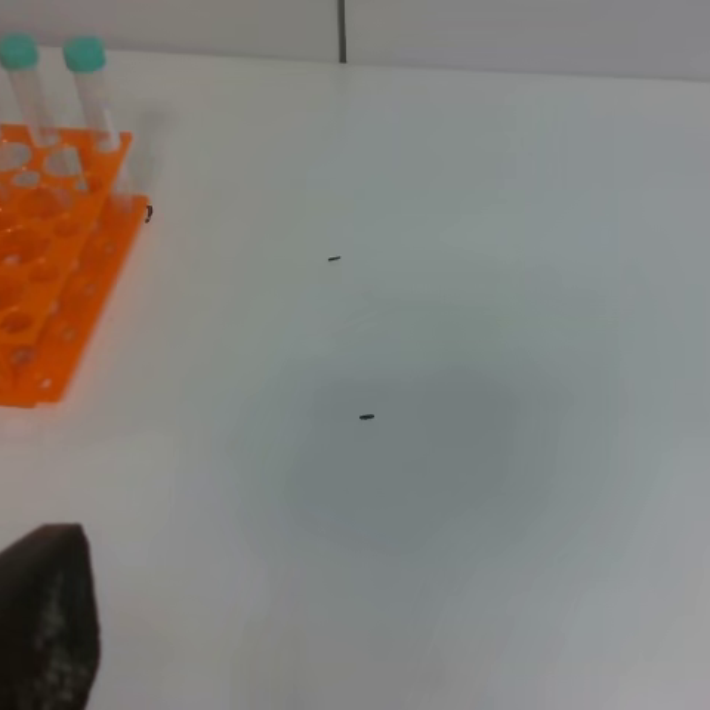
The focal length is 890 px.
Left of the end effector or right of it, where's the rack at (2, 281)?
Relative to the gripper, the rack at (2, 281) is on the left.

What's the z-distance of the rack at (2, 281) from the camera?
Measured from the camera, the rack at (2, 281) is 17.9 inches away.

